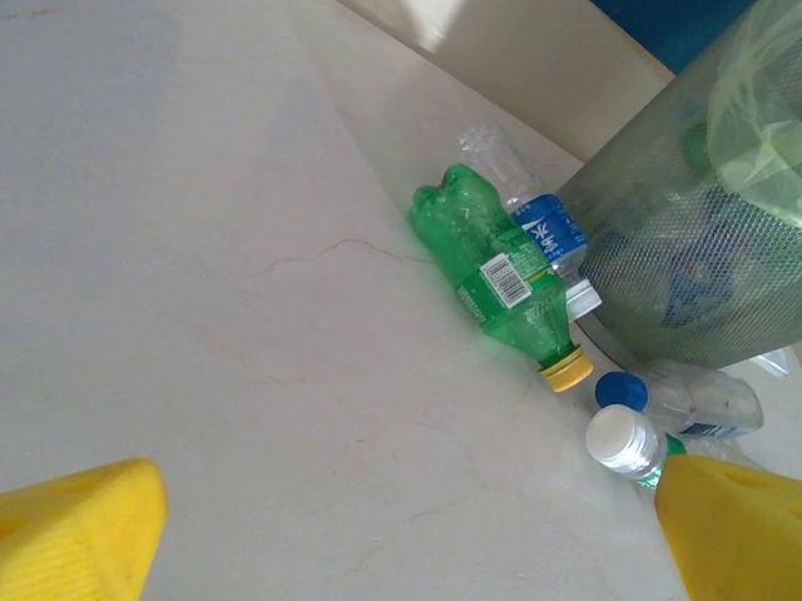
Suppose the robot is aiming for the yellow-capped green bottle at (495, 277) but is positioned above the blue-capped bottle at (620, 392) by mistake. To fix this, should it move right or left?
Answer: left
Splitting the image with a vertical line between the white-capped bottle at (623, 438) and the yellow-capped green bottle at (495, 277), is the white-capped bottle at (623, 438) in the left or right part?
Answer: right
Treating the picture as a map oriented with south at the top, which is further south: the blue-capped bottle at (620, 392) or the yellow-capped green bottle at (495, 277)?
Answer: the yellow-capped green bottle
